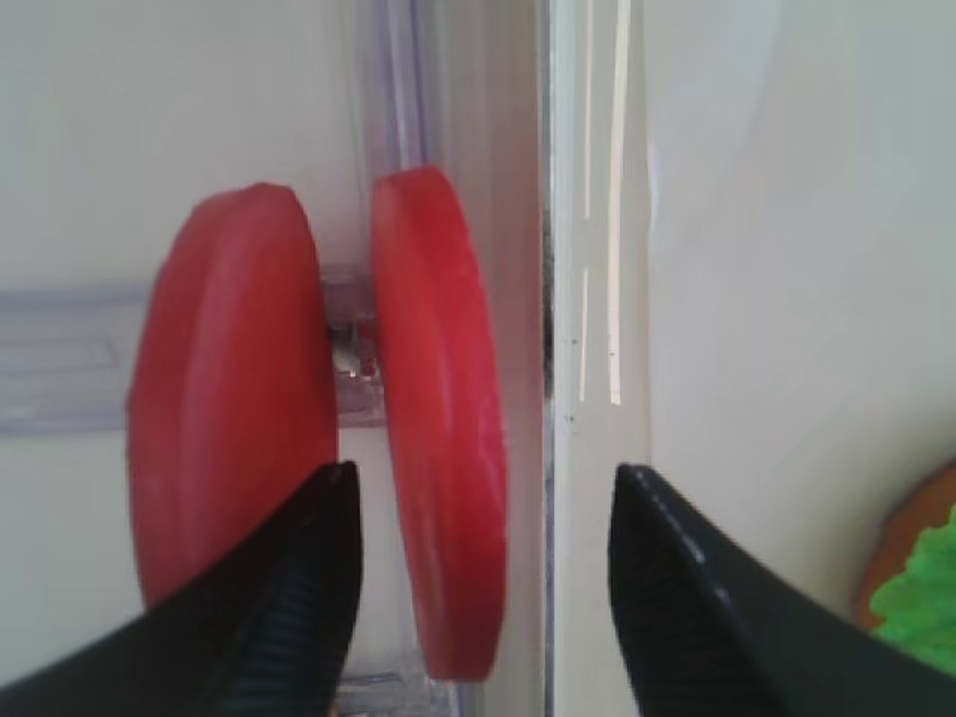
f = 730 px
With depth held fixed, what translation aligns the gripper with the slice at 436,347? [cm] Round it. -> left: 1 cm and up: 4 cm
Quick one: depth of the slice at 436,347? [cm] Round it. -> 9 cm
